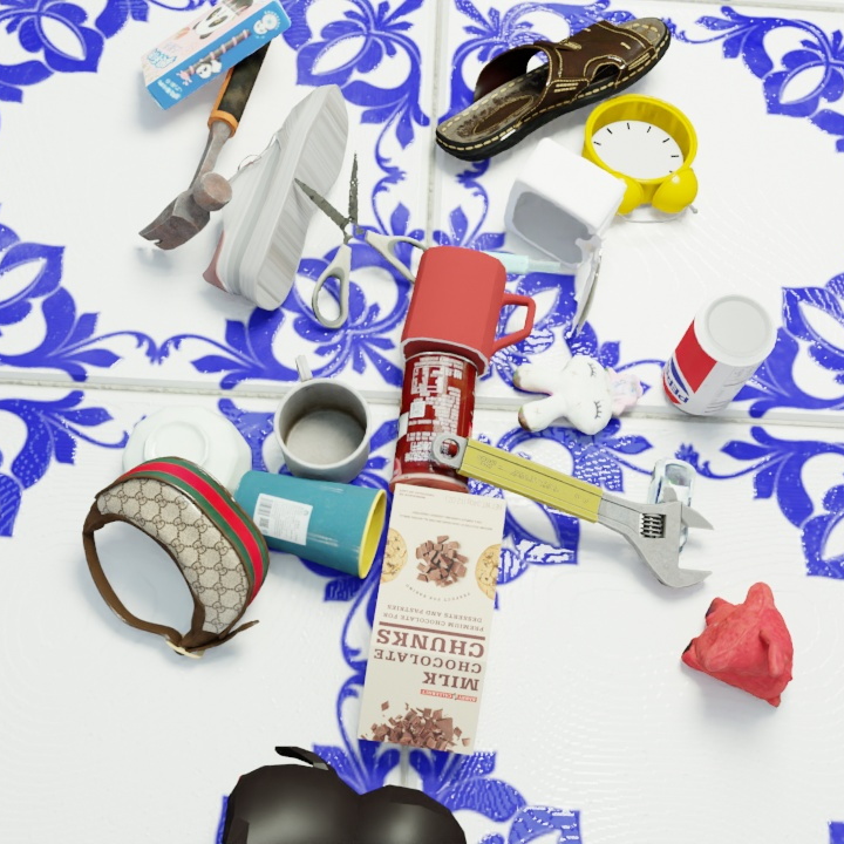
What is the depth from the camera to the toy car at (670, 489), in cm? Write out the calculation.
Edge pixels: (692, 466), (680, 546)
Physical span across the view: about 7.3 cm
Apparent span = sqrt((692 - 680)^2 + (546 - 466)^2) = 81 px
Focal length: about 1080 px
Distance = focal length * physical span / apparent span = 1080 * 7.3 / 81 = 97.3 cm
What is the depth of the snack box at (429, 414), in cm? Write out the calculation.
Edge pixels: (441, 352), (430, 487)
Physical span across the view: about 12.2 cm
Apparent span = sqrt((441 - 430)^2 + (487 - 352)^2) = 135 px
Distance = focal length * physical span / apparent span = 1080 * 12.2 / 135 = 97.6 cm
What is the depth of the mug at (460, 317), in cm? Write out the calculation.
Edge pixels: (407, 309), (535, 309)
Physical span across the view: about 11.8 cm
Apparent span = 535 - 407 = 128 px
Distance = focal length * physical span / apparent span = 1080 * 11.8 / 128 = 99.6 cm
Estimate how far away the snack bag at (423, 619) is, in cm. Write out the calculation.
Edge pixels: (453, 491), (412, 747)
Physical span across the view: about 21.8 cm
Apparent span = sqrt((453 - 412)^2 + (747 - 491)^2) = 259 px
Distance = focal length * physical span / apparent span = 1080 * 21.8 / 259 = 90.9 cm
